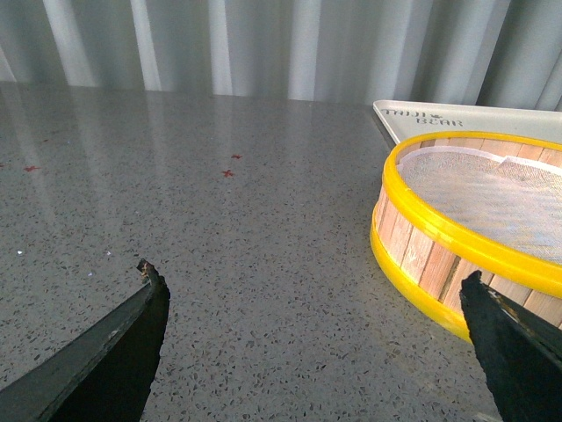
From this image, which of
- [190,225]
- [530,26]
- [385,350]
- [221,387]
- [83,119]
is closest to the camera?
[221,387]

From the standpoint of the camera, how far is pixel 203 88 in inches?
27.30

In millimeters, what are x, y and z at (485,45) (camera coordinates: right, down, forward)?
(362, -303, 615)

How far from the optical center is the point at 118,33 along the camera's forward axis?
0.649m

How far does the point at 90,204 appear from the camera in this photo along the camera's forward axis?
1.072 feet

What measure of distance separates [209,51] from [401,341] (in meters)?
0.618

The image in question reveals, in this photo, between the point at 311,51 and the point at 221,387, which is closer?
the point at 221,387

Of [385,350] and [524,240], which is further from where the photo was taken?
[524,240]

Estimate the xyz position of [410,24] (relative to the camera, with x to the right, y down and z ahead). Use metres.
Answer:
(0.222, -0.327, 0.593)

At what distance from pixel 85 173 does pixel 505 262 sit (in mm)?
392

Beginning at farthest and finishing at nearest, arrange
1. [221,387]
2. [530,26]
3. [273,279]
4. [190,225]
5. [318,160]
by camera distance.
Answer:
[530,26] > [318,160] > [190,225] > [273,279] > [221,387]

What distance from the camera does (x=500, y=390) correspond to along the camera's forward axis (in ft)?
0.278

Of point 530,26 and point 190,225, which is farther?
point 530,26

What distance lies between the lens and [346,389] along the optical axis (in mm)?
185

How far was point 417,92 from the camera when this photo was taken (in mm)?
695

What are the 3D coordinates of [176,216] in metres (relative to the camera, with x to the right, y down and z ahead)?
(-0.094, 0.000, 0.316)

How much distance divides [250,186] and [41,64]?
612mm

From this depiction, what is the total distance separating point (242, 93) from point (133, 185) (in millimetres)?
390

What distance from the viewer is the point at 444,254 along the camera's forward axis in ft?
0.685

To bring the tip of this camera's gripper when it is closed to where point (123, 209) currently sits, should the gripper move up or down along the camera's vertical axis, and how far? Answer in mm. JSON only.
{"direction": "up", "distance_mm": 27}

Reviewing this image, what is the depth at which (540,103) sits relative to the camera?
673mm

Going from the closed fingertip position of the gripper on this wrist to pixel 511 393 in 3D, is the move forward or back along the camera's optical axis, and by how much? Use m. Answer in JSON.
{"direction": "back", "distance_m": 0.021}

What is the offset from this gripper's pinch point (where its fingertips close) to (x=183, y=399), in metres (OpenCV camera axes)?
(-0.058, 0.071, 0.075)

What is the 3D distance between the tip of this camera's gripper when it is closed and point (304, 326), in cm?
12.6

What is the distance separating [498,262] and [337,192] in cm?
19.9

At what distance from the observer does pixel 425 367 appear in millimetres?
198

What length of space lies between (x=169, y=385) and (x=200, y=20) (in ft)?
2.075
